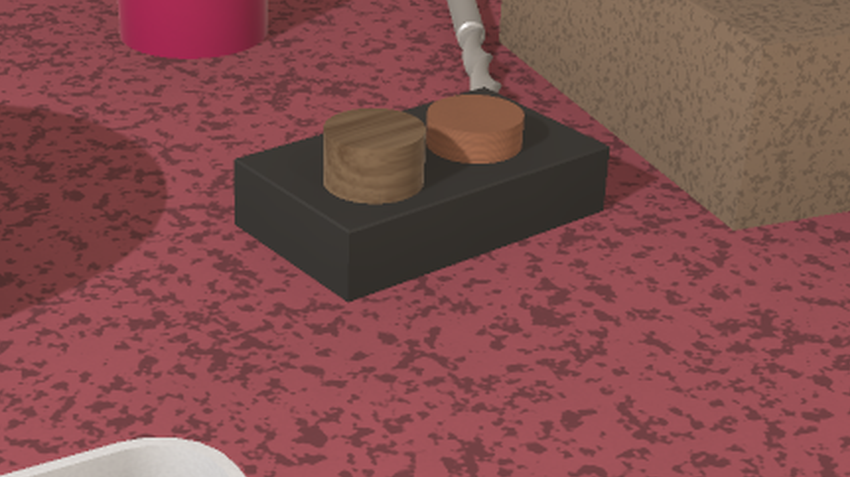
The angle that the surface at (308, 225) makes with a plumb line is 0 deg.
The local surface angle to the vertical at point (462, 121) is 89 deg.
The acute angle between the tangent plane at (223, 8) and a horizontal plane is 90 deg.
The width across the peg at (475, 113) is 2 cm.
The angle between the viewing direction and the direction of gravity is 62 deg.
